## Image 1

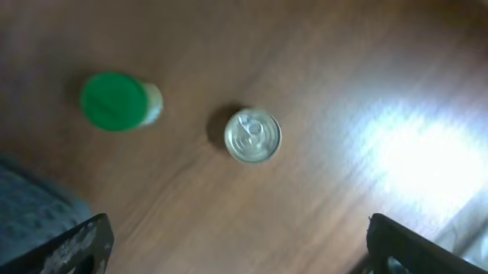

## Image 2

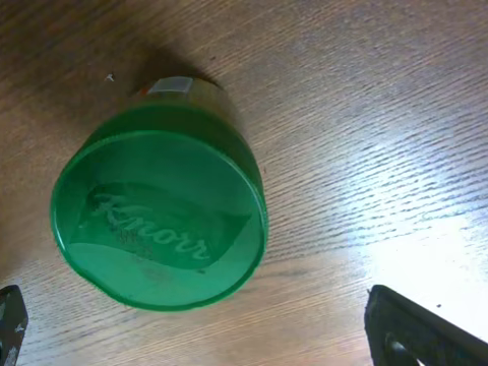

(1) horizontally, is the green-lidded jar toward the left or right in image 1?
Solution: left
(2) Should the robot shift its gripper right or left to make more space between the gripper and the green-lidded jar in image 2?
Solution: right
